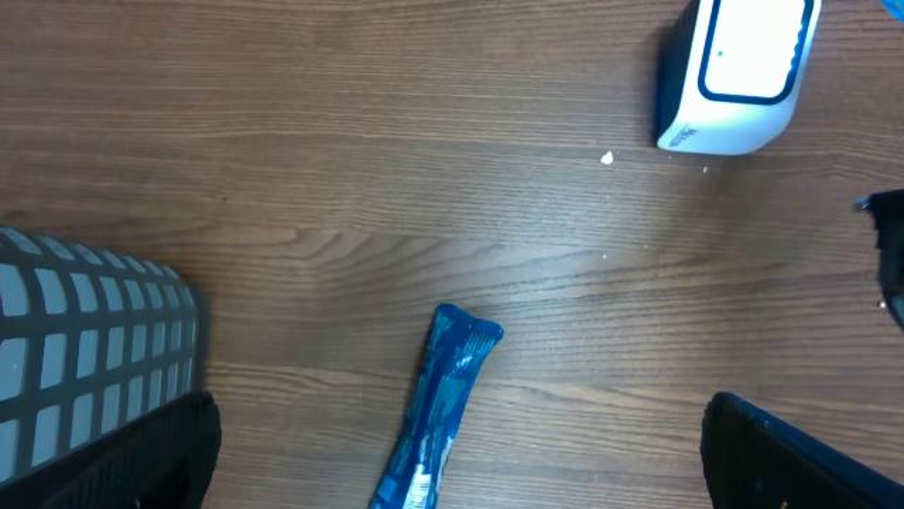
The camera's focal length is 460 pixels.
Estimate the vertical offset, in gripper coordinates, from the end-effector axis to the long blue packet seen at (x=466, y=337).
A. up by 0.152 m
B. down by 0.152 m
B.

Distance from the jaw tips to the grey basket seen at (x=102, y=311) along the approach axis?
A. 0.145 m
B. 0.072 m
A.

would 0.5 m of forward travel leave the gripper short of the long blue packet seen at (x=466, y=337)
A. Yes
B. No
B.

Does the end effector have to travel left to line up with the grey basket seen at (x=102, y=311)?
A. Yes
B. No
A.

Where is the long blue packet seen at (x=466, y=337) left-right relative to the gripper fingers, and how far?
right by 0.010 m

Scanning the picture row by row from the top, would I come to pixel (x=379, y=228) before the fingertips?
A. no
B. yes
B.

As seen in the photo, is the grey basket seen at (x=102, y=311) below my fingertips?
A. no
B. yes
A.

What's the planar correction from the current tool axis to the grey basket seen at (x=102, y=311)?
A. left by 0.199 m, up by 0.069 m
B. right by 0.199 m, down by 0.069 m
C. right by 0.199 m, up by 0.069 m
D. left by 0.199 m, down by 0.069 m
D.

